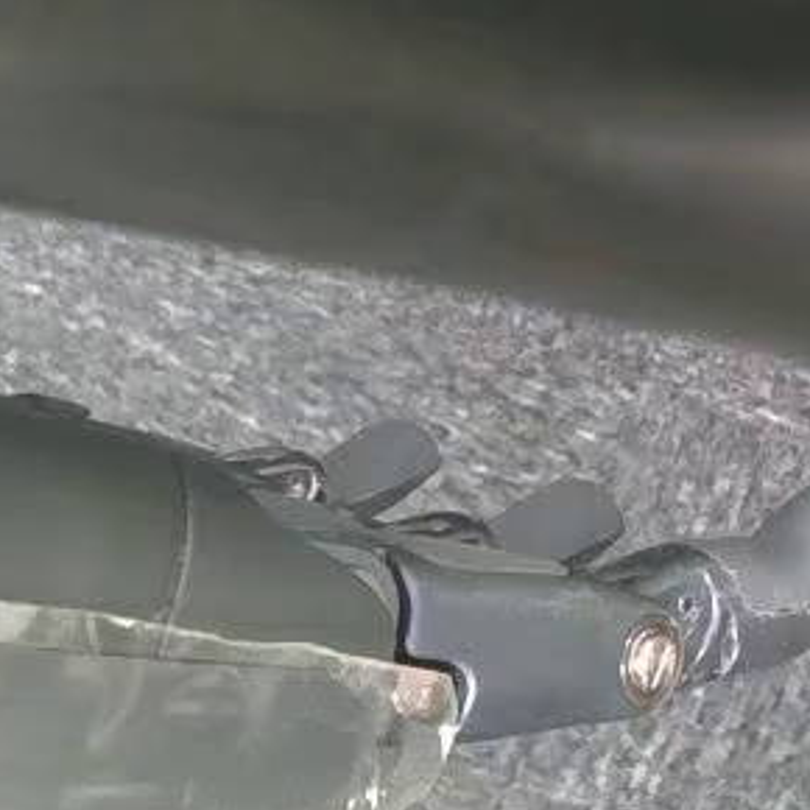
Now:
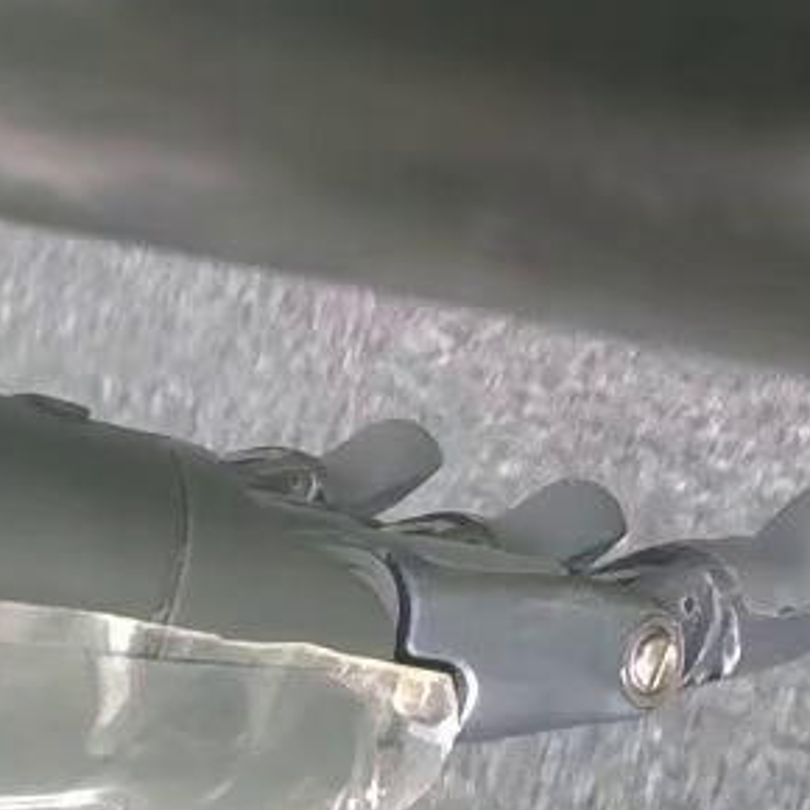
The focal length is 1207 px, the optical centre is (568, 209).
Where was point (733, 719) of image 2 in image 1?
out of view
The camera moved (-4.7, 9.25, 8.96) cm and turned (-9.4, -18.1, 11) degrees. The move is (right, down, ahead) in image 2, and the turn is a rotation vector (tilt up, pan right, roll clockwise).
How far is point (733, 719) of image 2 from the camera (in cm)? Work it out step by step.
Same point in image 1: out of view, so can't triangulate
Depth ≈ 70.9 cm
